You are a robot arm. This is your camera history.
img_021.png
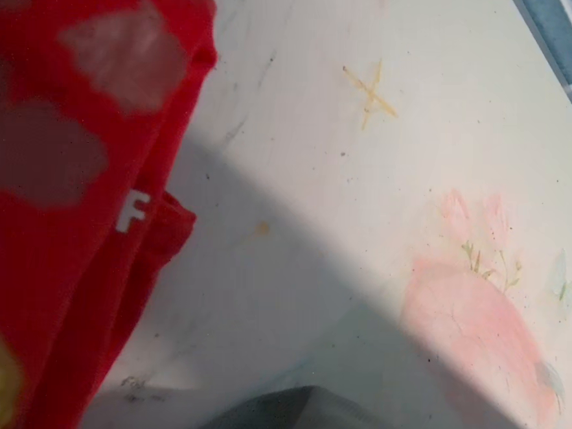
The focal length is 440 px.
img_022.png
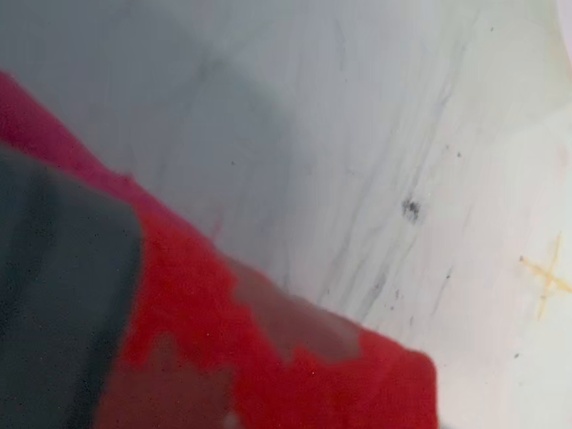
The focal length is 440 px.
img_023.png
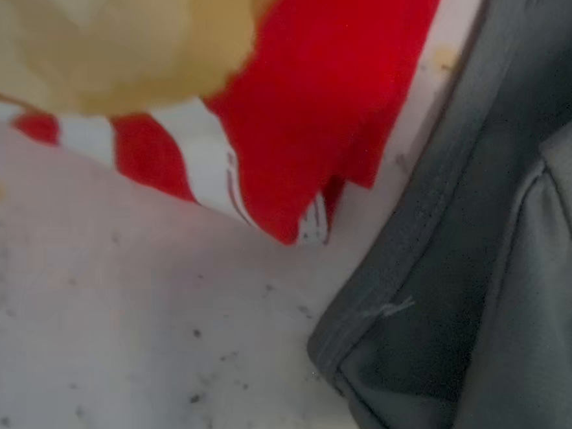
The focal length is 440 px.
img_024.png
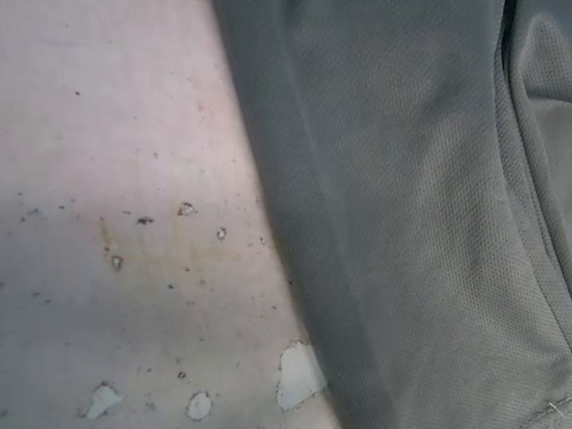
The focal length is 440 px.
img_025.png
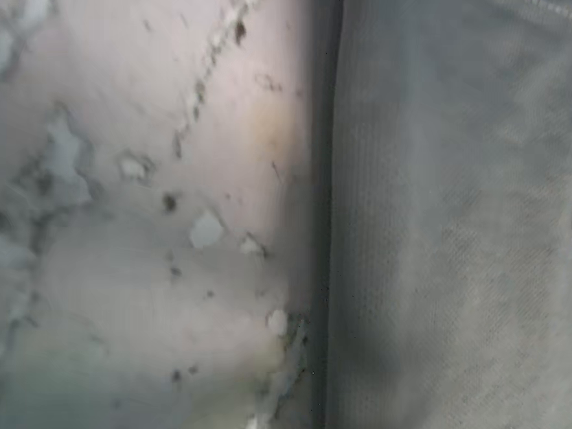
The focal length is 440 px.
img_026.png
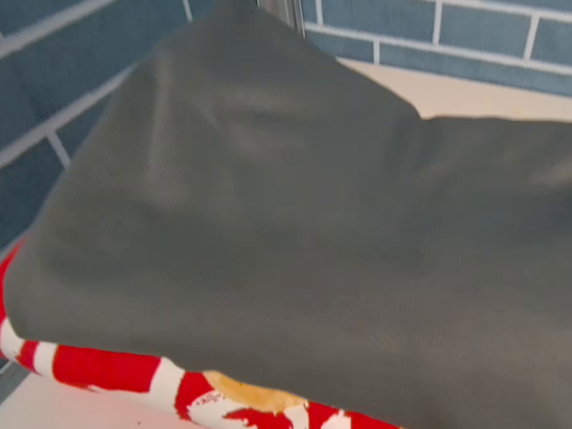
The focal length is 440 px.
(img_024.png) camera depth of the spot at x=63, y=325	0.125 metres
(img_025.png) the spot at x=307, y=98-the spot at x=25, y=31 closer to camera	the spot at x=25, y=31
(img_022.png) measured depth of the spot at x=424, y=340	0.121 metres
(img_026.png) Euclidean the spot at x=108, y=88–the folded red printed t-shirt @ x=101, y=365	0.242 metres
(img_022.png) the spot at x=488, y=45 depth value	0.144 metres
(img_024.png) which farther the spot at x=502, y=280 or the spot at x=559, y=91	the spot at x=559, y=91
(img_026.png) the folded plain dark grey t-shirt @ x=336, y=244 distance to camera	0.158 metres
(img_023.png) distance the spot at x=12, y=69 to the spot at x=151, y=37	0.019 metres
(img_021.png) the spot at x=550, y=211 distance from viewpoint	0.272 metres
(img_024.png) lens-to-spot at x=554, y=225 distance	0.169 metres
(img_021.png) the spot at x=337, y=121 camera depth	0.186 metres
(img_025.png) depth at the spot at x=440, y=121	0.111 metres
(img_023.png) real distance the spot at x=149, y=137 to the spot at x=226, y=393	0.058 metres
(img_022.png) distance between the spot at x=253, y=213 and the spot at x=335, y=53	0.046 metres
